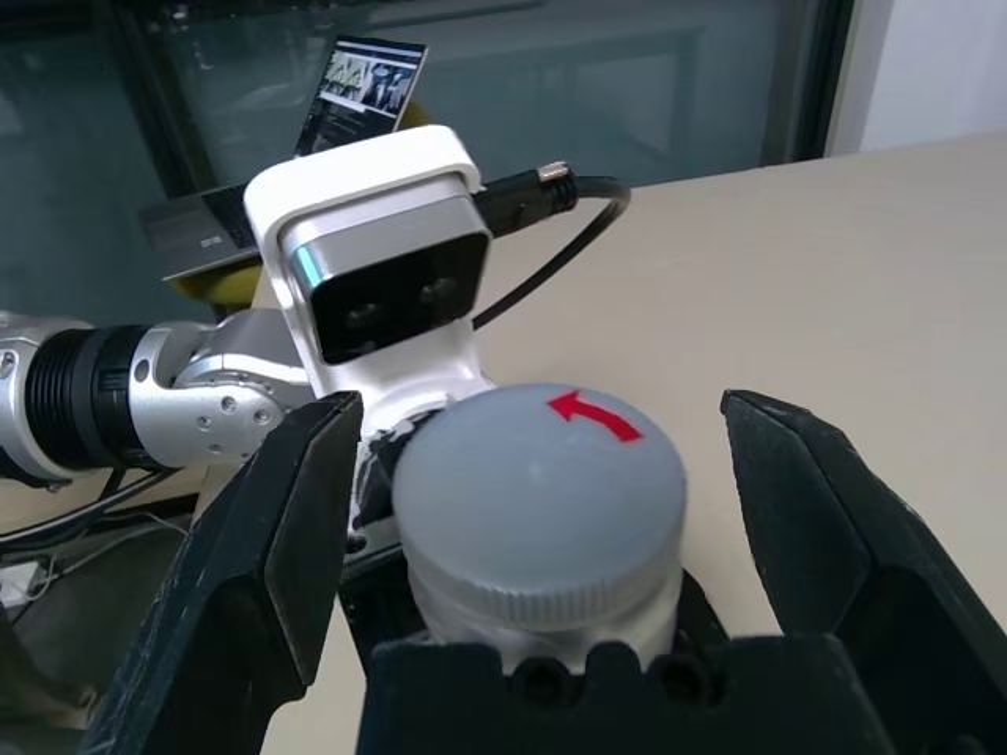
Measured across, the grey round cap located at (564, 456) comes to 5.1 cm.
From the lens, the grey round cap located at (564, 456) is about 11.3 cm away.
